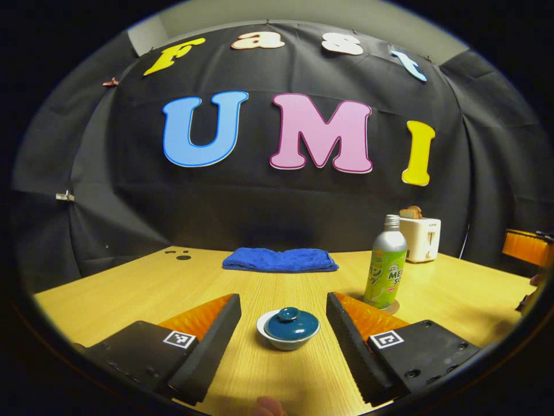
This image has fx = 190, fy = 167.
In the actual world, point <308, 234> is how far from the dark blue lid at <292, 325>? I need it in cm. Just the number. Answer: 53.6
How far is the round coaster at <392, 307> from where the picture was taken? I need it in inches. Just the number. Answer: 9.8
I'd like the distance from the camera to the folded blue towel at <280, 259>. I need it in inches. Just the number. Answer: 23.0
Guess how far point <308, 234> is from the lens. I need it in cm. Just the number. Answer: 69.7
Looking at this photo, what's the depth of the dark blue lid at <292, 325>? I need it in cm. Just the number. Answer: 17.2
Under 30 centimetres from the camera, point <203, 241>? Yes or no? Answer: No.
